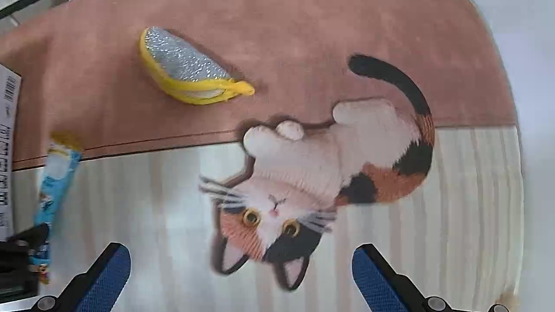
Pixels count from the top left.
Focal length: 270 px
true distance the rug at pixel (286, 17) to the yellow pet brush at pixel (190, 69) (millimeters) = 132
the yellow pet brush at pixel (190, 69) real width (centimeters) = 5.1
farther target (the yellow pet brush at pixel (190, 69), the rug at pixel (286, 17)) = rug
